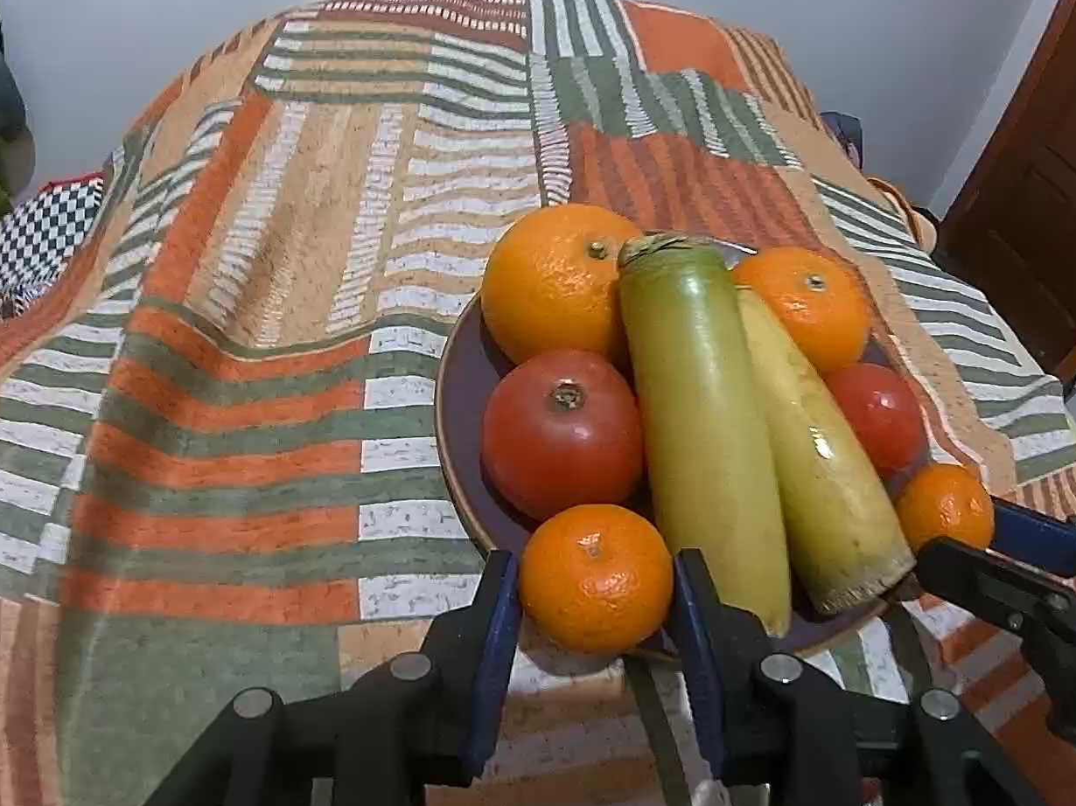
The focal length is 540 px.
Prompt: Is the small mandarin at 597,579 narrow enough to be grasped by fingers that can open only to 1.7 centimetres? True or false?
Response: false

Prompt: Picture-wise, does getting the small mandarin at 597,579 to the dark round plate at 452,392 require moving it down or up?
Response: up

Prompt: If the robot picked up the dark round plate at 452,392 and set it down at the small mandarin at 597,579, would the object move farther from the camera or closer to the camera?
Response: closer

